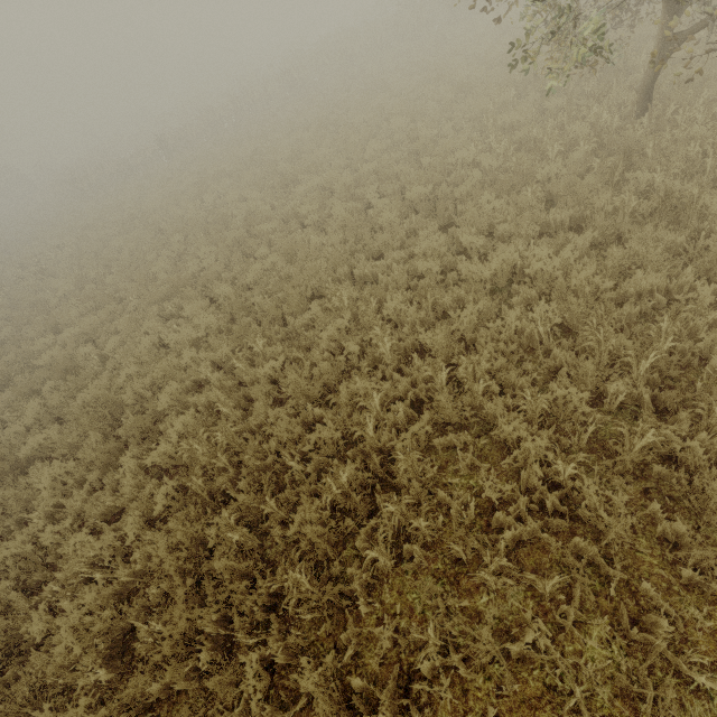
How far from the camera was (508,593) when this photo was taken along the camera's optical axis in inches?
137

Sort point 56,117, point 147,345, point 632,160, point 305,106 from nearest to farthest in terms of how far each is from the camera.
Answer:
point 632,160 < point 147,345 < point 305,106 < point 56,117

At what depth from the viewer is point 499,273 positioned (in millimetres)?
6086

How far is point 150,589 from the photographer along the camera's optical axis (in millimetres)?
4742

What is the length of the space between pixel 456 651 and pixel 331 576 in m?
1.51

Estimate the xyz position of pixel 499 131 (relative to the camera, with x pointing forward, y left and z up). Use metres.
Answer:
(9.83, -3.85, 6.22)

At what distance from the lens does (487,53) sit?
14.4 m

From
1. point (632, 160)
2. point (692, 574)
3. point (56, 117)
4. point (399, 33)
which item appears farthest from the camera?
point (56, 117)

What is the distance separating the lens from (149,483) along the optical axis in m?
5.80

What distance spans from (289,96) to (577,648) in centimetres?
3024

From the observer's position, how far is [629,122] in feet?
26.4

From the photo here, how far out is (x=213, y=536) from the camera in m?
4.62

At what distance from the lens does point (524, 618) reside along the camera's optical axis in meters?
3.41

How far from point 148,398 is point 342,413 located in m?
4.54

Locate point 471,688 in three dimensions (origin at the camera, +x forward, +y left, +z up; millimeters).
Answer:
(3223, -1012, -2966)

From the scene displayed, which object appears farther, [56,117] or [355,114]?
[56,117]

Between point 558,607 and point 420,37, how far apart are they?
30.7m

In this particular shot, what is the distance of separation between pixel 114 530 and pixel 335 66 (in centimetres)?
3291

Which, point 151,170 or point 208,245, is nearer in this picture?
point 208,245

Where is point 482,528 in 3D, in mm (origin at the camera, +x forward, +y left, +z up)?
(4027, -1391, -1907)

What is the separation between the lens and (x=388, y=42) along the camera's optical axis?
84.3 ft

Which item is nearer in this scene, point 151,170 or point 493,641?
point 493,641
